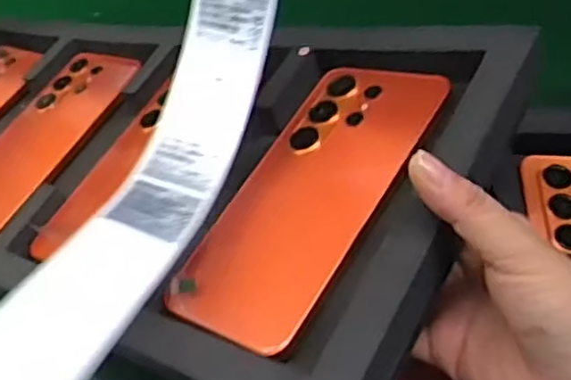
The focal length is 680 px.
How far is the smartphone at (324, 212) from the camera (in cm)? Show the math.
Edge pixels: (395, 72), (219, 336)
Actual span across the line of sight: about 15.5 cm
Apparent span = sqrt((395 - 219)^2 + (336 - 72)^2) = 317 px
Depth = focal length * actual span / apparent span = 680 * 15.5 / 317 = 33.2 cm
